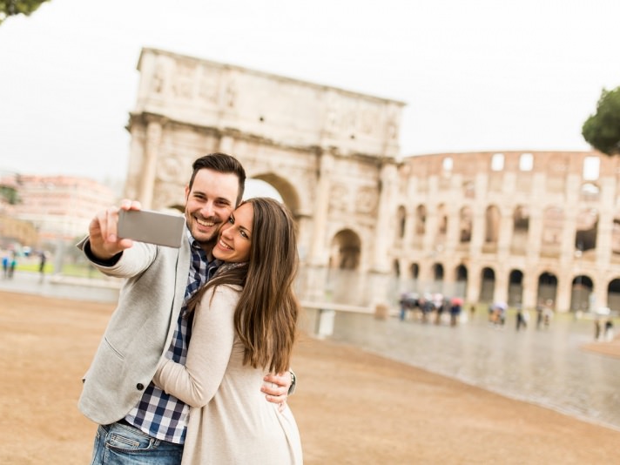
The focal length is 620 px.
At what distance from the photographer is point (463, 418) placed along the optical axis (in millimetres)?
6587

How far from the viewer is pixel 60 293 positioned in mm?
18612

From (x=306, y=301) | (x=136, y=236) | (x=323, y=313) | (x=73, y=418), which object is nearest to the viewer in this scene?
(x=136, y=236)

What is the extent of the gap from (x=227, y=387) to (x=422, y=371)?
343 inches

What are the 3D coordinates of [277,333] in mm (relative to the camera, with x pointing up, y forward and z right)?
(-298, 1844, -97)

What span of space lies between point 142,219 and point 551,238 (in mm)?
49697

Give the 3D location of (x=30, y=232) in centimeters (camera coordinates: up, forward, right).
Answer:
(2, 2960, -1324)

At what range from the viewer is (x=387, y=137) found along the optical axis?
1138 inches

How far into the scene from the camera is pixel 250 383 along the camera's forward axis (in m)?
1.81

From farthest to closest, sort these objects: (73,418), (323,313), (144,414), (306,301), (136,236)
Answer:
1. (306,301)
2. (323,313)
3. (73,418)
4. (144,414)
5. (136,236)

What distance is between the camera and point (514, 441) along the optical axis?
5.70 meters

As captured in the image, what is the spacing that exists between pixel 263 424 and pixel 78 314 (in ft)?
40.2

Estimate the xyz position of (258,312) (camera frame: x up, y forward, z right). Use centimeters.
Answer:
(-23, 177, -15)

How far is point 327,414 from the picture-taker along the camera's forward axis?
6.12m

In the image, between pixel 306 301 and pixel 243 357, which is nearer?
pixel 243 357

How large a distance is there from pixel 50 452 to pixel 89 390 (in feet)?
8.75

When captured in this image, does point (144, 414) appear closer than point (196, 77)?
Yes

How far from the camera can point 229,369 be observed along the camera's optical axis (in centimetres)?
180

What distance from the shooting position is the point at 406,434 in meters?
5.59

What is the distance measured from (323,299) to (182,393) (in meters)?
25.7

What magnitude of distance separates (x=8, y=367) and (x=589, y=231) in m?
47.7

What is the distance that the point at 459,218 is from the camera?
46.9m

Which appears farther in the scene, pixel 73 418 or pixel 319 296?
pixel 319 296
